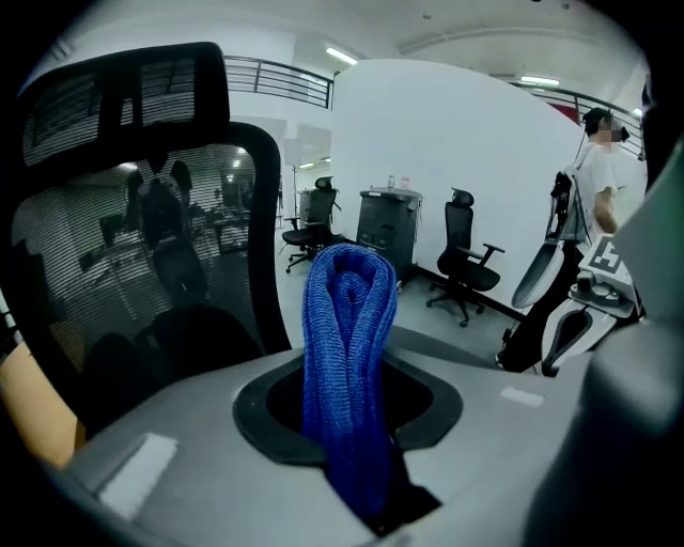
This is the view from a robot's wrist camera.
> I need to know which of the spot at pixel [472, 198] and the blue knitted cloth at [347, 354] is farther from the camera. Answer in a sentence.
The spot at pixel [472, 198] is the farther one.
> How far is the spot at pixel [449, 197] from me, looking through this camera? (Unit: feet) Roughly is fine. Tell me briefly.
5 feet from the camera.
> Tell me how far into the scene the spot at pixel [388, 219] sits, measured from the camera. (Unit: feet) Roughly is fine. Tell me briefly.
Estimated at 5 feet.
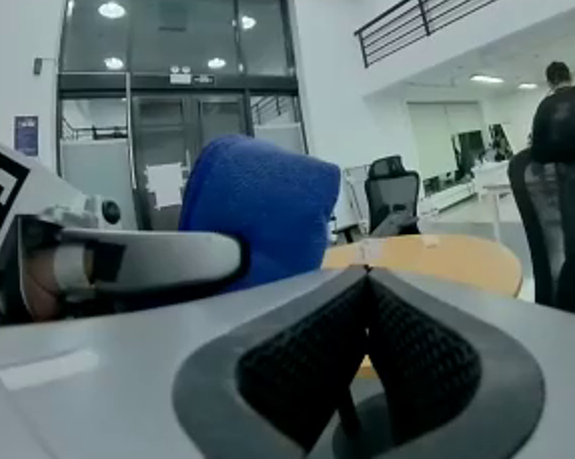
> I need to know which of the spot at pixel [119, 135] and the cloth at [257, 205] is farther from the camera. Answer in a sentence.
The spot at pixel [119, 135] is the farther one.
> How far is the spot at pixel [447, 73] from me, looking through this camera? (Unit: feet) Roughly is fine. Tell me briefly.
13 feet from the camera.
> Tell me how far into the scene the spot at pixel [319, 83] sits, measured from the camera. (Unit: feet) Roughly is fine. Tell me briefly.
Estimated at 15 feet.
